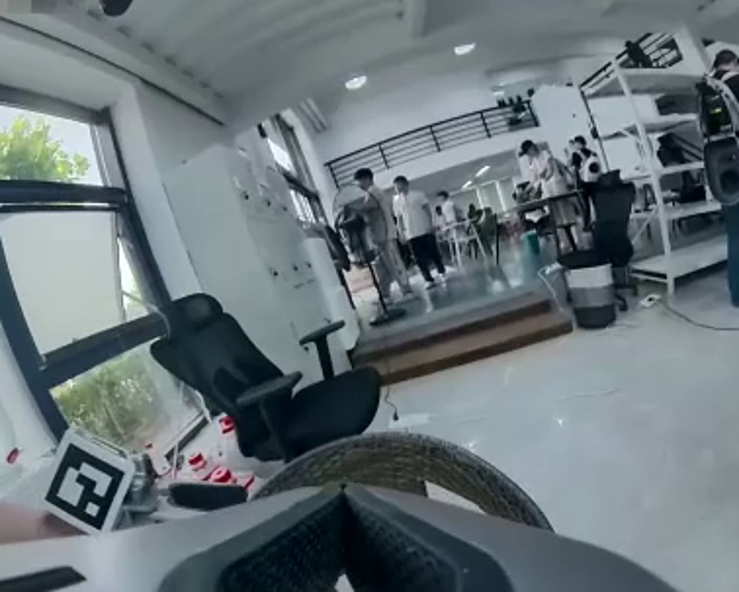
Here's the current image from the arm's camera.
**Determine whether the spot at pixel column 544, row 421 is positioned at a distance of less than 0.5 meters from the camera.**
no

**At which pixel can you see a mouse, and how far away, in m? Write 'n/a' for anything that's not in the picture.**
n/a

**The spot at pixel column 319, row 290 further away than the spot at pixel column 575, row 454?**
yes

